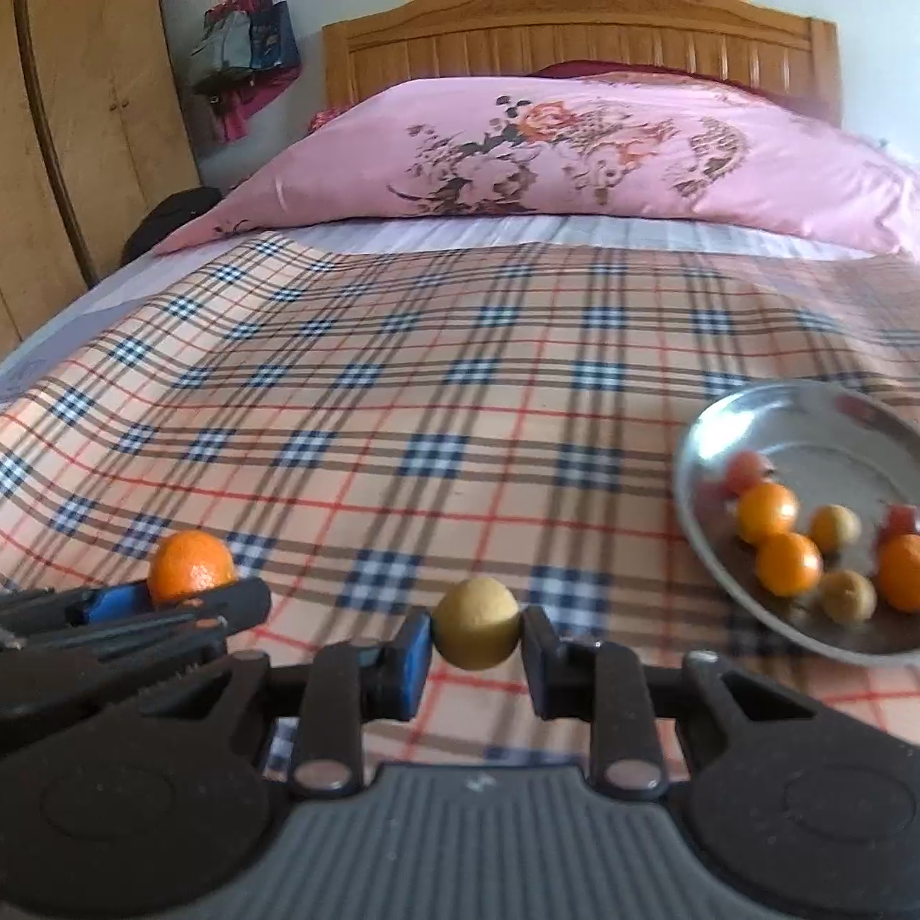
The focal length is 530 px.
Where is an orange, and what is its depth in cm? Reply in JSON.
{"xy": [193, 560], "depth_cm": 16.9}
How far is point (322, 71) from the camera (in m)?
1.593
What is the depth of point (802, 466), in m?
0.294
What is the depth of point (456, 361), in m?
0.425
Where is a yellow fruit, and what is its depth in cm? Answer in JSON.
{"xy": [476, 624], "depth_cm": 13.2}
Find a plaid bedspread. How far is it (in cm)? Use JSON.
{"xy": [386, 429], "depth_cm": 36.8}
